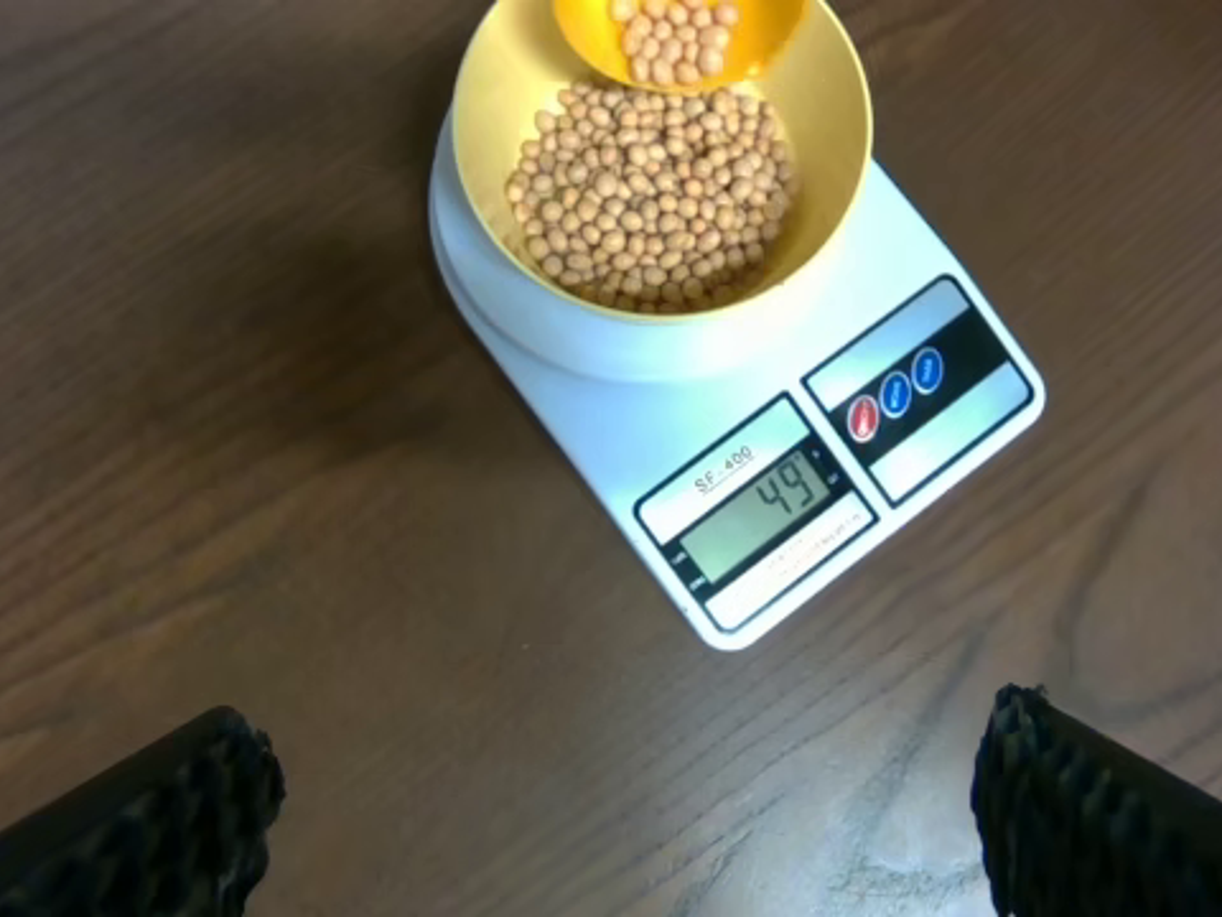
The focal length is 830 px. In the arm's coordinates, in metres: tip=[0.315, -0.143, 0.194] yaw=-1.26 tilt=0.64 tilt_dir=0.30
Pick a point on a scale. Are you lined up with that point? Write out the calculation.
Scale: pixel (759, 467)
Where the gripper would land if it went straight down: (619, 658)
Offset right in the picture ~ 0.048 m
Offset up in the picture ~ 0.065 m
Picture right, in the arm's axes = (cos(yaw), sin(yaw)) = (cos(-1.26), sin(-1.26)) = (0.306, -0.952)
Picture up, in the arm's axes = (-sin(yaw), cos(yaw)) = (0.952, 0.306)
Move = offset right * picture right + offset up * picture up = 0.048 * (0.306, -0.952) + 0.065 * (0.952, 0.306) = (0.077, -0.026) m
New position = tip + move = (0.315, -0.143) + (0.077, -0.026) = (0.392, -0.169) m
Distance to move = sqrt(0.077**2 + (-0.026)**2) = 0.081 m
Lined up (within 0.02 m)? 0.081 >= 0.02, so no
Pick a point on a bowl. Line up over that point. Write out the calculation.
Bowl: pixel (523, 64)
Where the gripper would land if it went straight down: (619, 658)
Offset right in the picture ~ -0.029 m
Offset up in the picture ~ 0.176 m
Picture right, in the arm's axes = (cos(yaw), sin(yaw)) = (cos(-1.26), sin(-1.26)) = (0.306, -0.952)
Picture up, in the arm's axes = (-sin(yaw), cos(yaw)) = (0.952, 0.306)
Move = offset right * picture right + offset up * picture up = -0.029 * (0.306, -0.952) + 0.176 * (0.952, 0.306) = (0.159, 0.081) m
New position = tip + move = (0.315, -0.143) + (0.159, 0.081) = (0.474, -0.062) m
Distance to move = sqrt(0.159**2 + 0.081**2) = 0.178 m
Already lined up (within 0.02 m)? 0.178 >= 0.02, so no
